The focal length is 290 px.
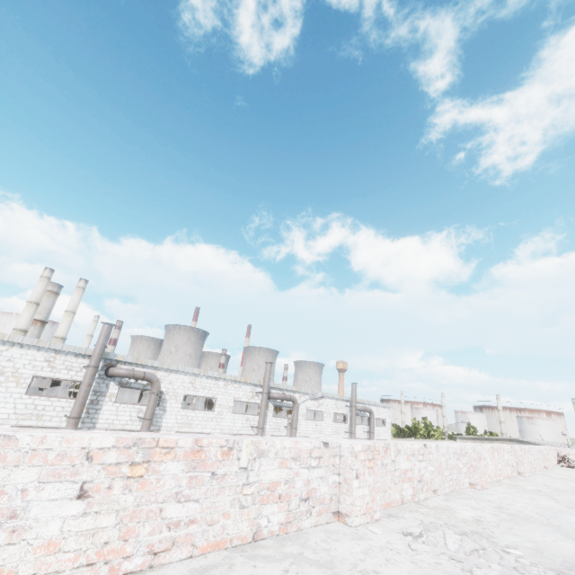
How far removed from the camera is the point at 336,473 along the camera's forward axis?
340 centimetres

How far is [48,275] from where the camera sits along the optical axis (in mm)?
66250

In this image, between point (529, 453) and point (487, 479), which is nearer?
point (487, 479)

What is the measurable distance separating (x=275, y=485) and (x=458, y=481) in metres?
4.94

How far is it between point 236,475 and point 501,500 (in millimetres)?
5519

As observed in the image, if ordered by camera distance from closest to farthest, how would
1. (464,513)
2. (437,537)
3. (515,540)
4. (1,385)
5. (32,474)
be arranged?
(32,474)
(437,537)
(515,540)
(464,513)
(1,385)

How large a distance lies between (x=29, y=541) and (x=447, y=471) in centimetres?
627

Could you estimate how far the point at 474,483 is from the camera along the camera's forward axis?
19.5 feet

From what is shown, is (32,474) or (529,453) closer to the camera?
(32,474)

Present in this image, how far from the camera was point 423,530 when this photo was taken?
3.02 metres

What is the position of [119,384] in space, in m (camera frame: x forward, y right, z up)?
(18.80, -10.96, -6.37)

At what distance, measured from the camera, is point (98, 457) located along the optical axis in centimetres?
190

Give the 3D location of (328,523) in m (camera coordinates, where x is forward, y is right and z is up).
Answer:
(3.15, 0.45, -2.59)

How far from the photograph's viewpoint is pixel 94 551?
1796 millimetres

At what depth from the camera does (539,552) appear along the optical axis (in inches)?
120

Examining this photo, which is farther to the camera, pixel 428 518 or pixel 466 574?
pixel 428 518

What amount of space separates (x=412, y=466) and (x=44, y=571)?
4.69 metres

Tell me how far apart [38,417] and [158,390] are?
6.13m

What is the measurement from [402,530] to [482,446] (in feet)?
17.7

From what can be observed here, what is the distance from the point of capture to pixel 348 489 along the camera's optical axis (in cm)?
329

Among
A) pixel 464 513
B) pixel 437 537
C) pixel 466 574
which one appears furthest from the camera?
pixel 464 513

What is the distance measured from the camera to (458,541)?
284cm

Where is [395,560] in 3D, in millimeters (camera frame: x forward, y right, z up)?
(2508, 944, -2379)
